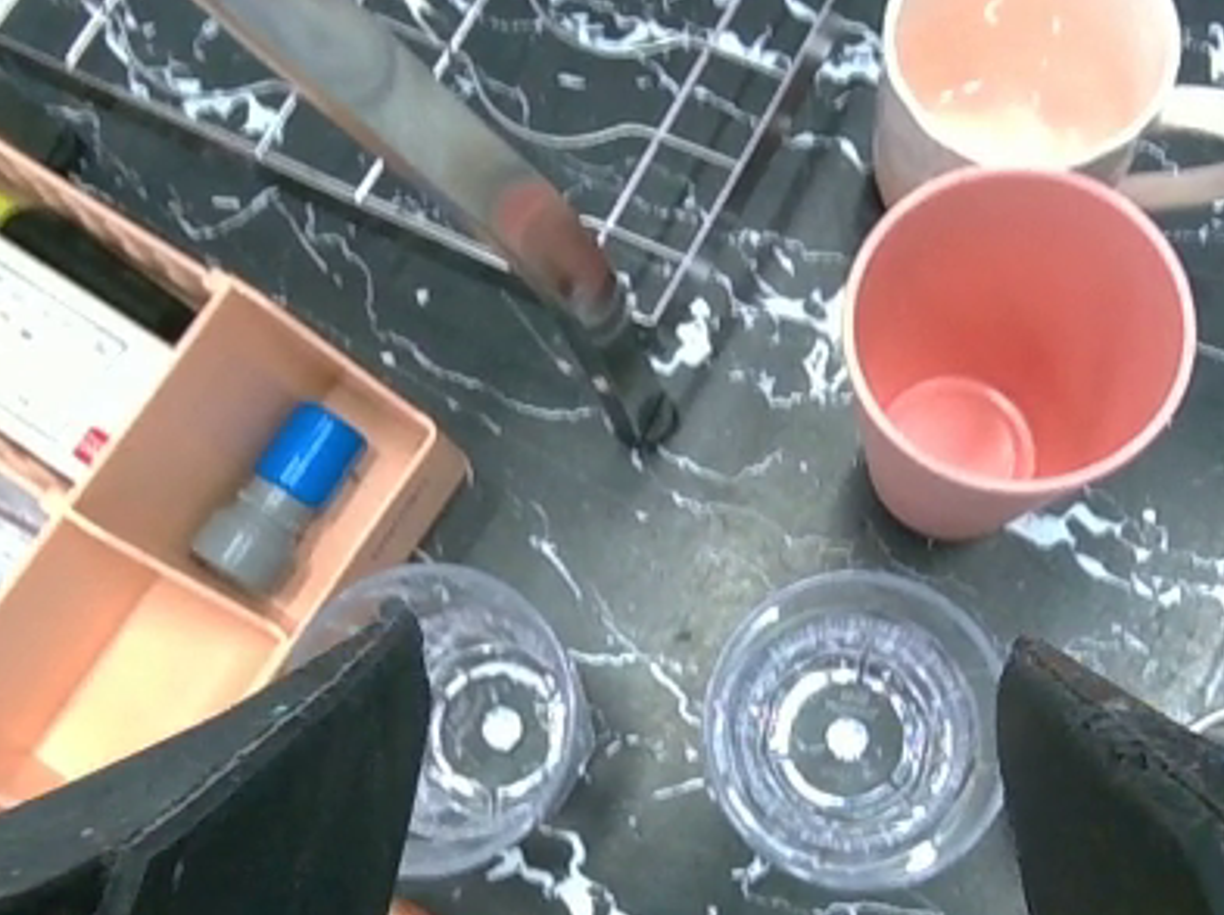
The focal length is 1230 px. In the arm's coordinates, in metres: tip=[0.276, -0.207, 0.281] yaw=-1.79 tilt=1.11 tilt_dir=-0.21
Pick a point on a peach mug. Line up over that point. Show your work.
Peach mug: pixel (1035, 35)
Where the gripper would land: (738, 758)
Error right in the image ≈ 0.100 m
Error up in the image ≈ 0.231 m
Image right, in the arm's axes = (cos(yaw), sin(yaw)) = (cos(-1.79), sin(-1.79)) = (-0.217, -0.976)
Image up, in the arm's axes = (-sin(yaw), cos(yaw)) = (0.976, -0.217)
Move = error right · image right + error up · image up = 0.100 · (-0.217, -0.976) + 0.231 · (0.976, -0.217) = (0.204, -0.148) m
Goal = tip + move = (0.276, -0.207) + (0.204, -0.148) = (0.480, -0.355) m
Distance to move = √(0.204² + (-0.148)²) = 0.252 m
Lined up to begin with (within 0.02 m)? 0.252 ≥ 0.02, so no
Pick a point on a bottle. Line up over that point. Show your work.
Bottle: pixel (247, 546)
Where the gripper would land: (738, 758)
Error right in the image ≈ -0.162 m
Error up in the image ≈ 0.067 m
Image right, in the arm's axes = (cos(yaw), sin(yaw)) = (cos(-1.79), sin(-1.79)) = (-0.217, -0.976)
Image up, in the arm's axes = (-sin(yaw), cos(yaw)) = (0.976, -0.217)
Move = error right · image right + error up · image up = -0.162 · (-0.217, -0.976) + 0.067 · (0.976, -0.217) = (0.101, 0.144) m
Goal = tip + move = (0.276, -0.207) + (0.101, 0.144) = (0.377, -0.063) m
Distance to move = √(0.101² + 0.144²) = 0.176 m
Lined up to begin with (within 0.02 m)? 0.176 ≥ 0.02, so no
